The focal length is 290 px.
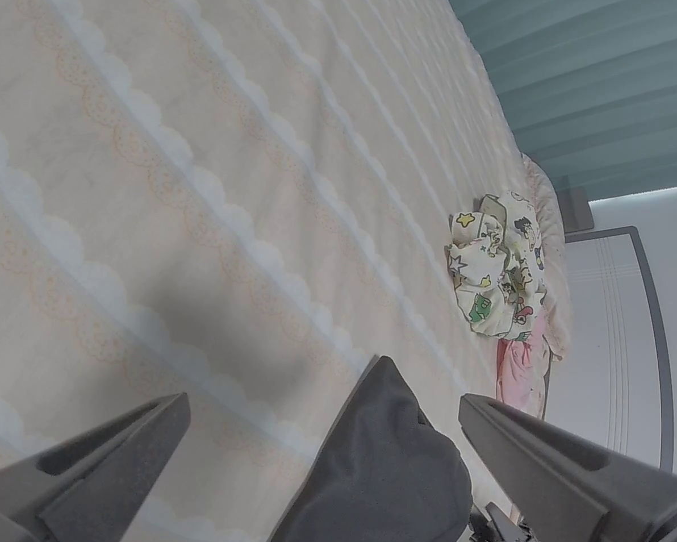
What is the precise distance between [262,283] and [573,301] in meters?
1.308

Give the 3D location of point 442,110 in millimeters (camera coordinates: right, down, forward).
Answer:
(174, -263, 434)

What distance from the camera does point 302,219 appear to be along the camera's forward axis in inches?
7.89

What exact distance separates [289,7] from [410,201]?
230mm

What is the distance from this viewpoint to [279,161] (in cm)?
19.0

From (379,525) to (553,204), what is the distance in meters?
1.200

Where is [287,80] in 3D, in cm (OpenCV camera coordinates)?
(-3.9, -14.8, 20.2)

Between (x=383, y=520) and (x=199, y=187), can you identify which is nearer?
(x=199, y=187)

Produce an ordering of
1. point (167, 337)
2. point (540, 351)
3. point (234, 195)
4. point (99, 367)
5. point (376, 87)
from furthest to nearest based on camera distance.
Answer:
point (540, 351), point (376, 87), point (234, 195), point (167, 337), point (99, 367)

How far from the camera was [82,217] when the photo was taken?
105mm

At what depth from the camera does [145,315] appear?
124 mm

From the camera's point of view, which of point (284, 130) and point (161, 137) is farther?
point (284, 130)

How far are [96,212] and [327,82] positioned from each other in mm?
216

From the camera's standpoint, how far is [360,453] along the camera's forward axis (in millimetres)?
202

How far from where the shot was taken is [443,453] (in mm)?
260

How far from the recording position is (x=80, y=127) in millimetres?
103

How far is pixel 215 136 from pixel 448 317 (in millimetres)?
318

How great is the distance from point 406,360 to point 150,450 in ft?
0.797

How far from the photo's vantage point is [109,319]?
112 mm

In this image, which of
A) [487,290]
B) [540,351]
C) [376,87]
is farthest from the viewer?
[540,351]

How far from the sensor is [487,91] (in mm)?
795

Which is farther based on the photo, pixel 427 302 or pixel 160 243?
pixel 427 302

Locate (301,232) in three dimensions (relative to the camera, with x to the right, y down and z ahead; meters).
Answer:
(-0.025, -0.027, 0.199)
